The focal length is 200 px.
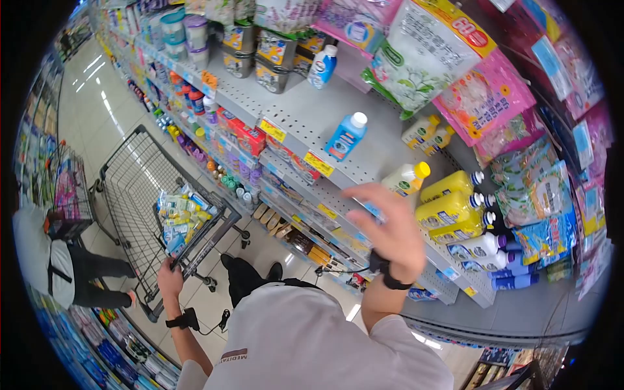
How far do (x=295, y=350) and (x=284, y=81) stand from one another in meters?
0.670

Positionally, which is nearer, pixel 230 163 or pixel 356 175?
pixel 356 175

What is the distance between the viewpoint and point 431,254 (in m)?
0.516

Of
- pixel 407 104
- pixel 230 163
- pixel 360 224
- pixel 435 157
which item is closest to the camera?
pixel 360 224

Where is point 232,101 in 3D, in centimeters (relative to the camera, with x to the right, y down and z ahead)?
(-25.7, -28.3, 52.8)

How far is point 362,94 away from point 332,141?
11.92 inches

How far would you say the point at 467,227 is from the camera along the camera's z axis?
38.3 centimetres

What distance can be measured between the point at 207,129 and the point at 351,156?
718 millimetres

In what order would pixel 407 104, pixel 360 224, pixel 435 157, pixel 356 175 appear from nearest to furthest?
pixel 360 224, pixel 407 104, pixel 356 175, pixel 435 157

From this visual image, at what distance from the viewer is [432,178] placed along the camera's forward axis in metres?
0.596

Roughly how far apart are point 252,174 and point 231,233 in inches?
25.12

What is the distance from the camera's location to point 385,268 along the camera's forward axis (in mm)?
348

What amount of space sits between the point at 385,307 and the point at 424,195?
1.103 ft

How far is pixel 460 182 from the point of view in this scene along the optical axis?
41.1cm

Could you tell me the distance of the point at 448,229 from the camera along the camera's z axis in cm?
43.3

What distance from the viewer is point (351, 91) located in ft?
1.997

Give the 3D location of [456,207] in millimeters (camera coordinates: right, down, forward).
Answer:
(322, 32, 374)

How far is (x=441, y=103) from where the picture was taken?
0.330 meters

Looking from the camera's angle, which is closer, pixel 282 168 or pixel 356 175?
pixel 356 175

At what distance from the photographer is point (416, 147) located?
589 millimetres

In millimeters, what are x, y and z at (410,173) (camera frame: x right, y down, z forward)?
(206, -43, 399)

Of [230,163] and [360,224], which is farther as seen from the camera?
[230,163]

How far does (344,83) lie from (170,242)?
3.858ft
